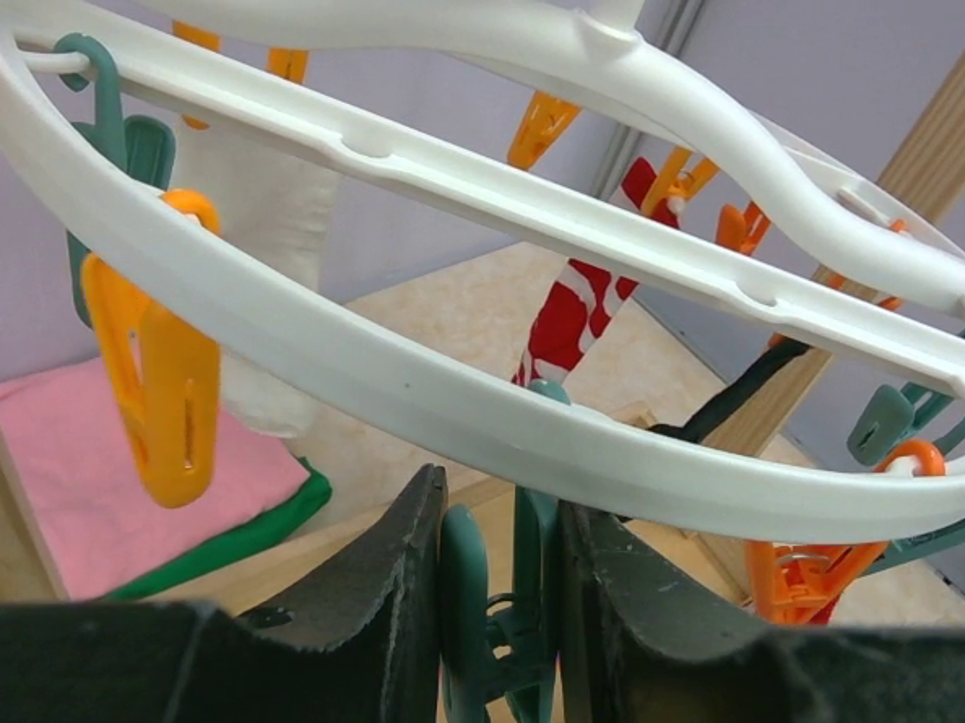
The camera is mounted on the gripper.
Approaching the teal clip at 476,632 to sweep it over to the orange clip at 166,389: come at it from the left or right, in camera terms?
Right
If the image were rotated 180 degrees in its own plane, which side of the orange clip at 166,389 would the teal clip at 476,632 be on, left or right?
Left
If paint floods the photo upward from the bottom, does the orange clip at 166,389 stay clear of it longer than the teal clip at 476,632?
Yes
